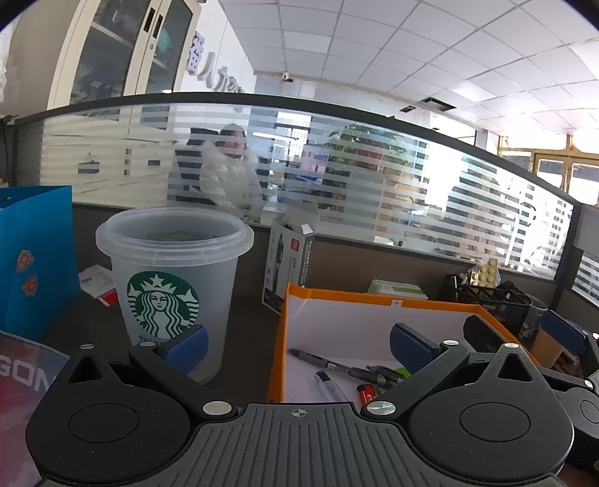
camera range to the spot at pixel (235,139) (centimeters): 42
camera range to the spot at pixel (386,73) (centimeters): 329
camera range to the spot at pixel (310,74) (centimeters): 390
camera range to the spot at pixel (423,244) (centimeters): 48
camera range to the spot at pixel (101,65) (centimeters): 54
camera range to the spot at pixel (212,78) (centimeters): 236
